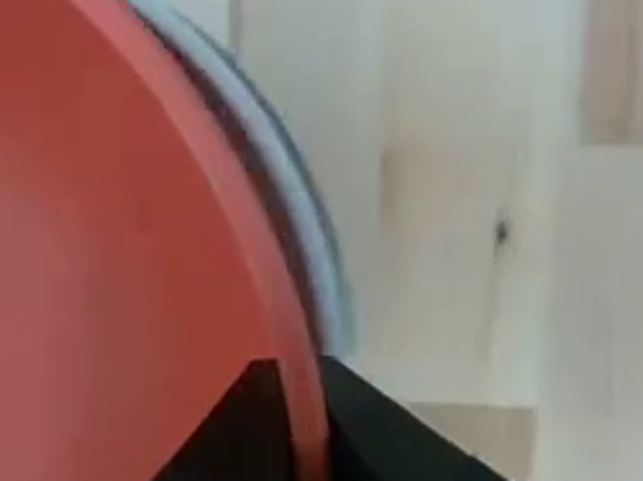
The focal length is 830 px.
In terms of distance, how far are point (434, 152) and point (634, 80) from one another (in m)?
0.055

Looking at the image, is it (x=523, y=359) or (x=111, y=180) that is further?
(x=523, y=359)

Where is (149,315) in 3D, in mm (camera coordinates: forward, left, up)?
(123, 26, -11)

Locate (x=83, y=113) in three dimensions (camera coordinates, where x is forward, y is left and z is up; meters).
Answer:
(0.116, 0.035, 0.018)

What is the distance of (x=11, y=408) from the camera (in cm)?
13.3

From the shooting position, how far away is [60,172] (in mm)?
123

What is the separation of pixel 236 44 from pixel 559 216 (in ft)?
0.326

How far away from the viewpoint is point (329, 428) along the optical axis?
8.6cm

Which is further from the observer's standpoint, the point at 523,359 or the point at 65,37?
the point at 523,359

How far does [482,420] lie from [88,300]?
0.145m

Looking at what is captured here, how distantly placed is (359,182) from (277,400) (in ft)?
0.481

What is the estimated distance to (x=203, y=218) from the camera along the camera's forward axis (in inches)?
4.39

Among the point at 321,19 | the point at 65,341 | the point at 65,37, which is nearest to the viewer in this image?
the point at 65,37

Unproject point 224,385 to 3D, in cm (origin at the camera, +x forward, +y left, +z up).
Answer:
(11.6, 1.4, -2.0)

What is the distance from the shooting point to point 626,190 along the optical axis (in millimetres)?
234

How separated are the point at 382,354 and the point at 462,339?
0.073ft

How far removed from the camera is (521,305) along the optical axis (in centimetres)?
23.7

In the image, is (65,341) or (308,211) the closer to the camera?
(65,341)

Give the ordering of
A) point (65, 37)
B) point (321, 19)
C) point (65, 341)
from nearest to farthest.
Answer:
point (65, 37), point (65, 341), point (321, 19)

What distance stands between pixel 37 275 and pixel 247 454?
0.224ft

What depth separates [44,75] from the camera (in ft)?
0.376

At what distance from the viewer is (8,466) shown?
0.438ft

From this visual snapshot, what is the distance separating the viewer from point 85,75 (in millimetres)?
112
